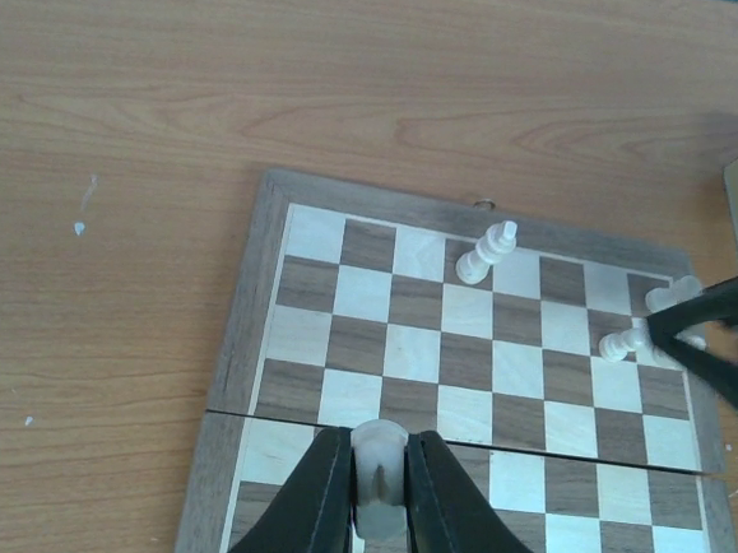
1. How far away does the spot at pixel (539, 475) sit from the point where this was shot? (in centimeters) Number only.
25.6
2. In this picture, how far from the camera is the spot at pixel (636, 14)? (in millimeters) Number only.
462
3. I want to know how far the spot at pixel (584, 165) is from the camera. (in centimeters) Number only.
37.8
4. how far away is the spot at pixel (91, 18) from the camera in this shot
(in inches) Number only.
13.6
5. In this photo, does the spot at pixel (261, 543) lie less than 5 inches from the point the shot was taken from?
yes
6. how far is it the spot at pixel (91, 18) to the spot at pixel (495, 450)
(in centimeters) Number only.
38.3
